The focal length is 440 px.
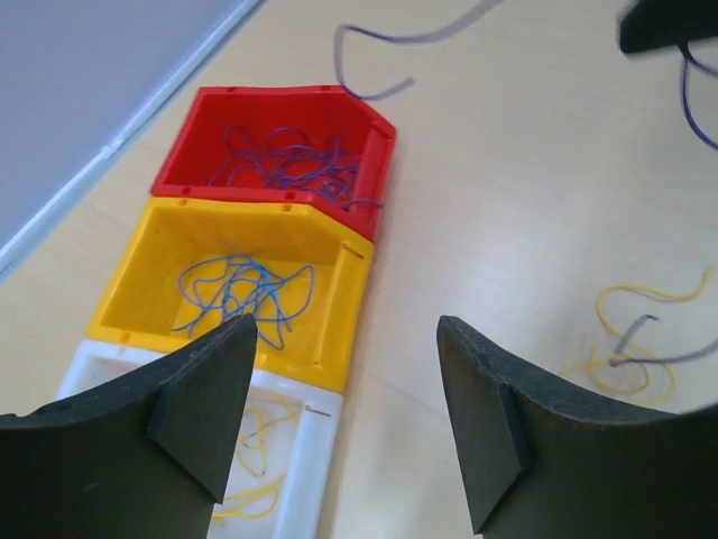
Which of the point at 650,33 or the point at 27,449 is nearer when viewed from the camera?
the point at 27,449

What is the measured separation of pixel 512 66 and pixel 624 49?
0.32 meters

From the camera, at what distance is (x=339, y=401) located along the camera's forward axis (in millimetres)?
302

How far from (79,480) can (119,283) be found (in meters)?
0.29

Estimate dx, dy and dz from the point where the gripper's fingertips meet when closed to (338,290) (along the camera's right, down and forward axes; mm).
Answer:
(-12, -6, 172)

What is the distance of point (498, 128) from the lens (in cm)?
41.8

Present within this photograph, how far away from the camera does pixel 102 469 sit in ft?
0.21

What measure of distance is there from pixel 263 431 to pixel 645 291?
0.31 meters

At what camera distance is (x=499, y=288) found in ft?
1.15

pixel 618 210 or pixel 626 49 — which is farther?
pixel 618 210

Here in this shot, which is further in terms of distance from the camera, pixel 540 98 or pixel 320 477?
pixel 540 98

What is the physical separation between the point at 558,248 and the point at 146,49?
1.621 feet

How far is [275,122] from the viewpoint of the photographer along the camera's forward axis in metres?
0.41

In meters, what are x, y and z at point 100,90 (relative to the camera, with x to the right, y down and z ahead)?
(-0.288, -0.204, 0.477)

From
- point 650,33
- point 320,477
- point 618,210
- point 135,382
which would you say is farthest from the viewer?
point 618,210

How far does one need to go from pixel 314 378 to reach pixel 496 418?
217 millimetres

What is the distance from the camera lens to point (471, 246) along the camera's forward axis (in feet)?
1.21

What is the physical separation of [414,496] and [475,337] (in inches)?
8.76

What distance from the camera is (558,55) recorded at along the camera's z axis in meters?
0.45

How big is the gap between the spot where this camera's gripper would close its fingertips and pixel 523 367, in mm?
68

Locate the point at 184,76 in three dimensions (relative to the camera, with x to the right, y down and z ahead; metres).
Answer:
(-0.220, -0.246, 0.539)

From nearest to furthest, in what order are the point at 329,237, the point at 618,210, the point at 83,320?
1. the point at 329,237
2. the point at 618,210
3. the point at 83,320

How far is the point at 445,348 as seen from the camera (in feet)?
0.44

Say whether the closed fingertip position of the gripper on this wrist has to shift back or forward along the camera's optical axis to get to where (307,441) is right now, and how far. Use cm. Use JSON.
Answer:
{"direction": "forward", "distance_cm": 13.2}

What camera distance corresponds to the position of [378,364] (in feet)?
1.11

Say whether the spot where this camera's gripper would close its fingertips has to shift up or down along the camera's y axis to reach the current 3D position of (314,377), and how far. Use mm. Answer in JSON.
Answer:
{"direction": "down", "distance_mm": 51}

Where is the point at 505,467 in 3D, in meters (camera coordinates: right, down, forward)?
(0.027, 0.036, 0.081)
